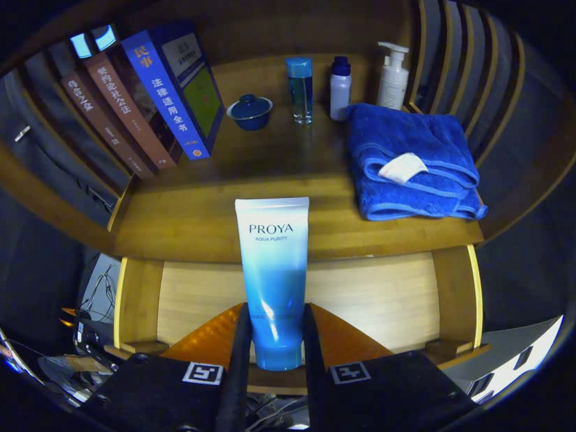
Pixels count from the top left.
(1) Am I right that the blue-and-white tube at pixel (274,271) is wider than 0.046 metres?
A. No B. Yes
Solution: A
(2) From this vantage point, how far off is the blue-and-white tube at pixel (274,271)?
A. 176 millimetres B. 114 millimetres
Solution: B
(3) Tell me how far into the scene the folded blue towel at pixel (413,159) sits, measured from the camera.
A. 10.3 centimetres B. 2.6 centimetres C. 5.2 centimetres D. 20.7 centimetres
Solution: D
